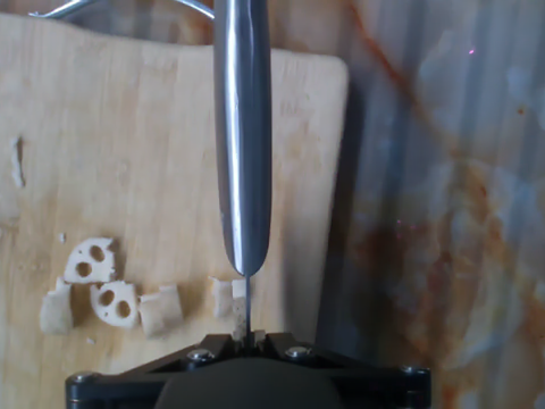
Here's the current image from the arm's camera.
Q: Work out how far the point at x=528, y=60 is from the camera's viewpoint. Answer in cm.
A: 31.2 cm.
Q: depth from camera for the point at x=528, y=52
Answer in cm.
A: 31.2 cm.
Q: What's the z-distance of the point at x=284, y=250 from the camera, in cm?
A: 29.8 cm.
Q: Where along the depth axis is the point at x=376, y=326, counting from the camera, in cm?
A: 32.7 cm.
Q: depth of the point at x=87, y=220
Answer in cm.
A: 29.2 cm.
